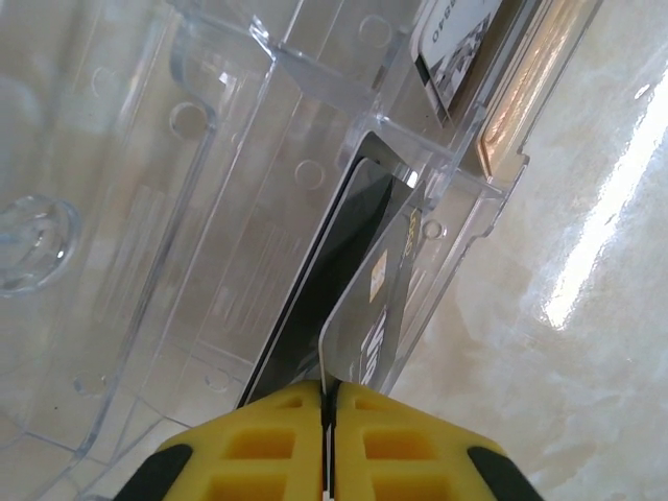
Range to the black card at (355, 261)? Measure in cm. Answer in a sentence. From where the picture was taken, the black card at (355, 261) is about 9.0 cm away.
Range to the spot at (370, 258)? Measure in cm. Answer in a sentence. From where the picture was taken, the spot at (370, 258) is about 8.8 cm away.
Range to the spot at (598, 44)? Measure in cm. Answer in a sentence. From where the picture was taken, the spot at (598, 44) is about 13.8 cm away.
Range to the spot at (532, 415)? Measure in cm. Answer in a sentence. From where the picture was taken, the spot at (532, 415) is about 16.6 cm away.
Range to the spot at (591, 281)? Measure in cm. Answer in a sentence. From where the picture was taken, the spot at (591, 281) is about 15.5 cm away.
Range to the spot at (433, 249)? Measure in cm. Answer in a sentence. From where the picture was taken, the spot at (433, 249) is about 15.2 cm away.
